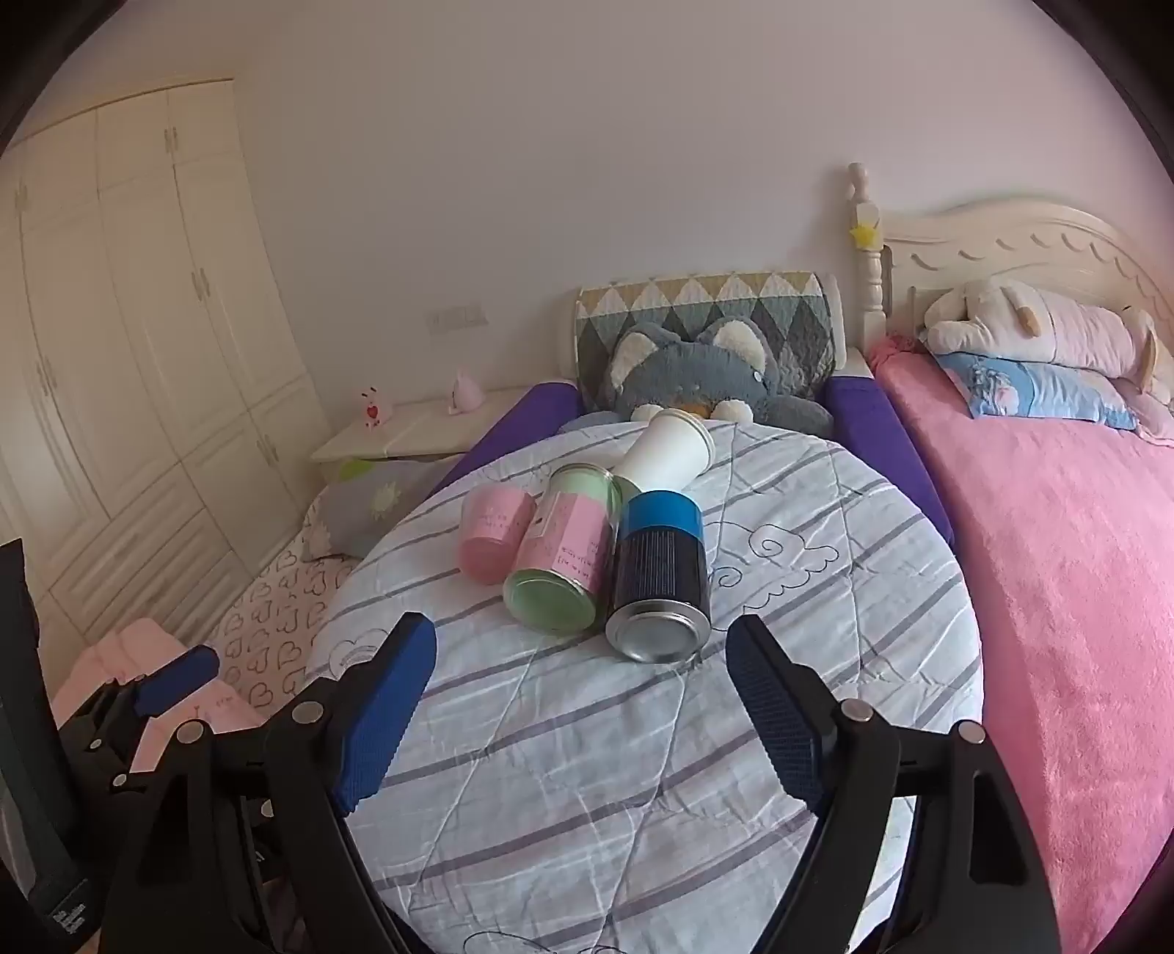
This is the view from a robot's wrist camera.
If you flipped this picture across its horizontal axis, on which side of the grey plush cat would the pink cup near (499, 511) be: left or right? left
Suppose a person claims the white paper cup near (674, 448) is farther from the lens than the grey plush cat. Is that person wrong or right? wrong
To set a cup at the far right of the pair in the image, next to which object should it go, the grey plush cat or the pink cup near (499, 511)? the grey plush cat
